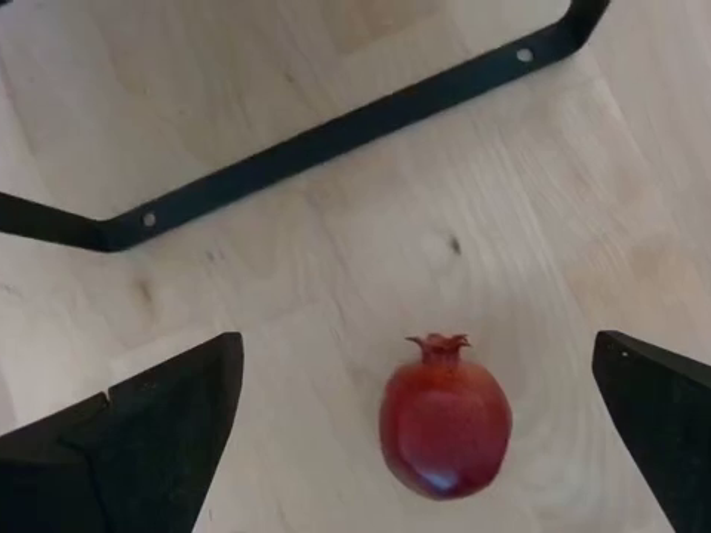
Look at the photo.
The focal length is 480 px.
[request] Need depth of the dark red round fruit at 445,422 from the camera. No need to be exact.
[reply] 0.15 meters.
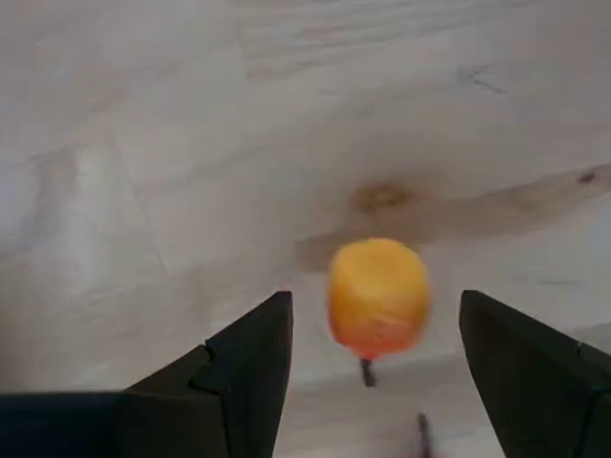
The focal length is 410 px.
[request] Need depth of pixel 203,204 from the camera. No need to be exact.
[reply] 0.14 meters.
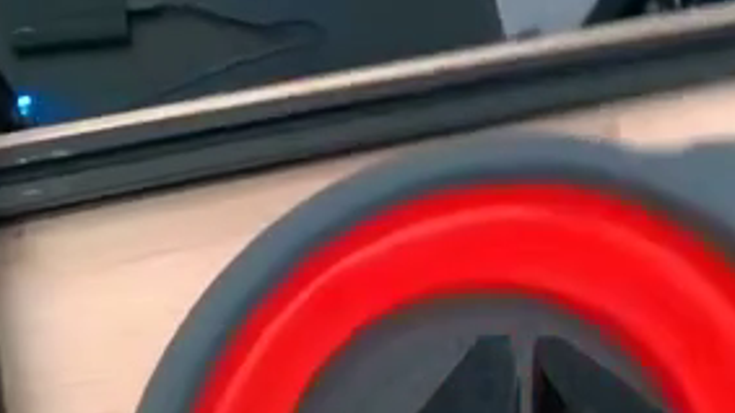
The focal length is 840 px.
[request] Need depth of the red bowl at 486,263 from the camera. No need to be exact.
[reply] 0.25 meters.
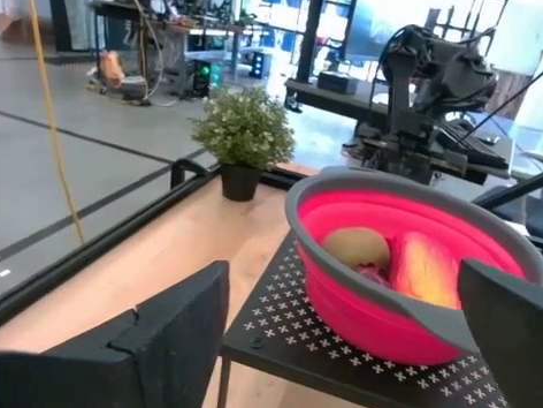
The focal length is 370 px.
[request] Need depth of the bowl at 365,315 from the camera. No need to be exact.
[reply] 0.23 meters.
